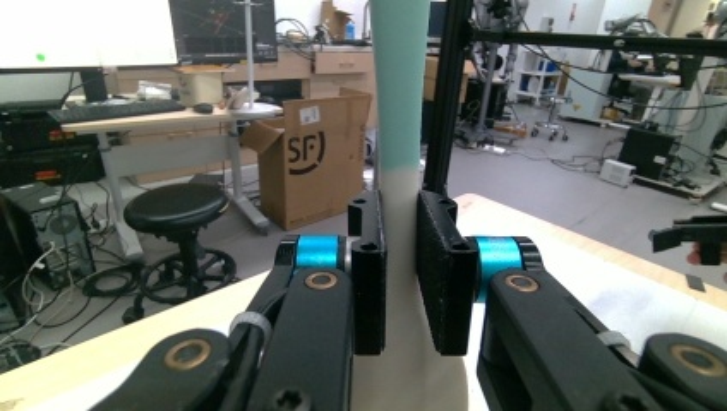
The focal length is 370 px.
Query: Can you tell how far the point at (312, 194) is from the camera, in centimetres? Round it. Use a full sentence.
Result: Looking through the camera, the point at (312, 194) is about 199cm away.
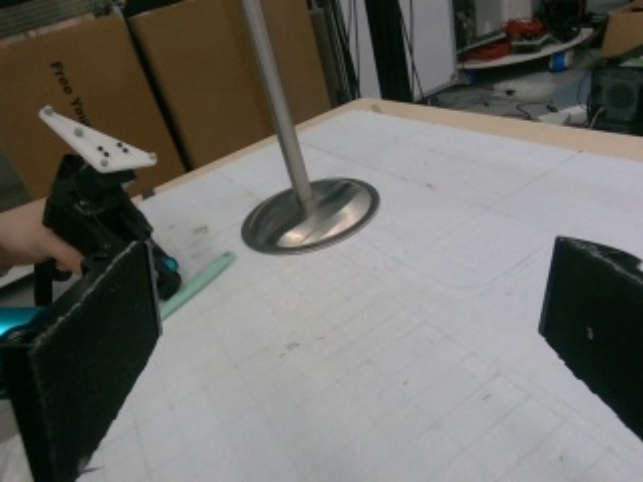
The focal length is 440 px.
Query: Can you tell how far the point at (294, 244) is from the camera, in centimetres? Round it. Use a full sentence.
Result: Looking through the camera, the point at (294, 244) is about 41cm away.
